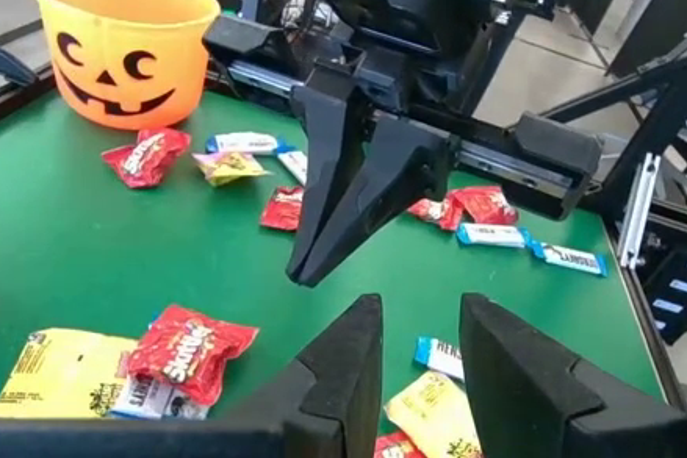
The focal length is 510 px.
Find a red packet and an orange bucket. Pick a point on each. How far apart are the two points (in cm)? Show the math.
Red packet: at (143, 161), depth ≈ 50.3 cm
Orange bucket: at (135, 36), depth ≈ 48.2 cm
Difference in the image plane ≈ 11.7 cm
Depth difference = 50.3 − 48.2 = 2.1 cm
Distance = √(difference in the image plane² + depth difference²) = √(11.7² + 2.1²) = 11.9 cm
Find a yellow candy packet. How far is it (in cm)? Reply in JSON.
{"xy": [226, 166], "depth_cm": 53.7}
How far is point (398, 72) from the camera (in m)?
0.21
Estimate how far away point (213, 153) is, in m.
0.56
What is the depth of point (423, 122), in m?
0.22
